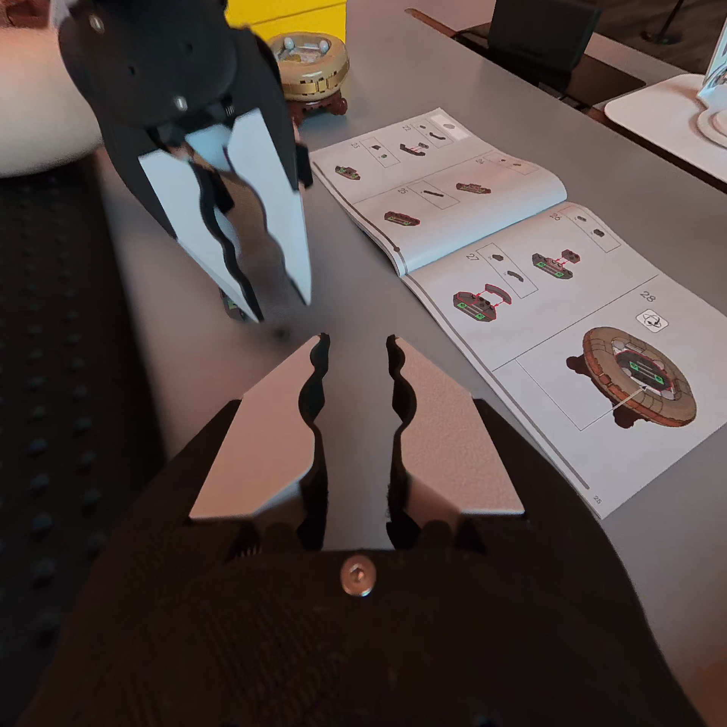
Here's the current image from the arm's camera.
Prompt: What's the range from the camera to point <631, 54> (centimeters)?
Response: 40.4 centimeters.

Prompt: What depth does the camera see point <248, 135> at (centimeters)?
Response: 15.8 centimeters.

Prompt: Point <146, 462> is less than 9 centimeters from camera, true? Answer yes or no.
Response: No.

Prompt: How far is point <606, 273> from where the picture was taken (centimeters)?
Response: 23.6 centimeters.

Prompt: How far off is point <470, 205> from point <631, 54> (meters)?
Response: 0.408 meters.

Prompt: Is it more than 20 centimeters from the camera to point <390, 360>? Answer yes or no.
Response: No.

